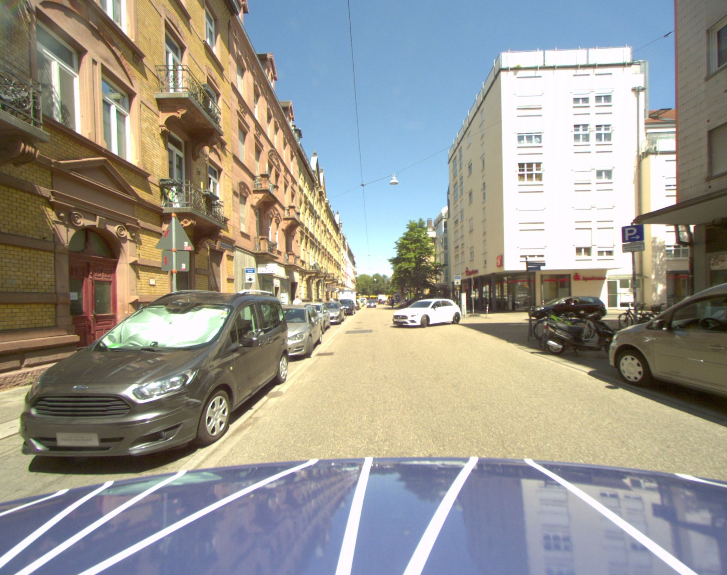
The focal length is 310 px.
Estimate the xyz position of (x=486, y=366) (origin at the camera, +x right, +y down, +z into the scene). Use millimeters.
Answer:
(2920, 1875, 7227)

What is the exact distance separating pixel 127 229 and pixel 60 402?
25.3ft

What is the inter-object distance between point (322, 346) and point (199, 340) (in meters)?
8.08

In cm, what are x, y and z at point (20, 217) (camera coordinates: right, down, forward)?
(-651, -130, 612)

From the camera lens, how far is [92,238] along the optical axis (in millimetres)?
7722

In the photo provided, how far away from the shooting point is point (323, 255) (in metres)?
43.4

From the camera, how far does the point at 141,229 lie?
9143 mm

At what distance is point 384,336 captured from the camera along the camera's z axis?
1350 centimetres

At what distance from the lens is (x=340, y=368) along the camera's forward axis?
7.60 meters

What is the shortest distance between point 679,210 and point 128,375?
11460 millimetres

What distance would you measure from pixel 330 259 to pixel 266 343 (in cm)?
4521

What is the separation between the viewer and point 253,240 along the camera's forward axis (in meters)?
17.6

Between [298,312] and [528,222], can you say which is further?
[528,222]

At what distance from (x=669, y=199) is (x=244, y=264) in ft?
101

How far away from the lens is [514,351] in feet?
30.3

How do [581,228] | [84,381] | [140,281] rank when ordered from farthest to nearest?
[581,228], [140,281], [84,381]

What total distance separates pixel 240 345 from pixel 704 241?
12669 millimetres

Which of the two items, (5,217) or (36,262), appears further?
(36,262)

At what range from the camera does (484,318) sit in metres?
21.3

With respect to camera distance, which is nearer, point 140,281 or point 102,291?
point 102,291

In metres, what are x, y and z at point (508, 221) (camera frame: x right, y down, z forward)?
(10.41, -4.69, 22.17)

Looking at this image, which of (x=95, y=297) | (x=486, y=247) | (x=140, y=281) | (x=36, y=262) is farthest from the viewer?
(x=486, y=247)

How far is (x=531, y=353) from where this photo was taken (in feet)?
28.7
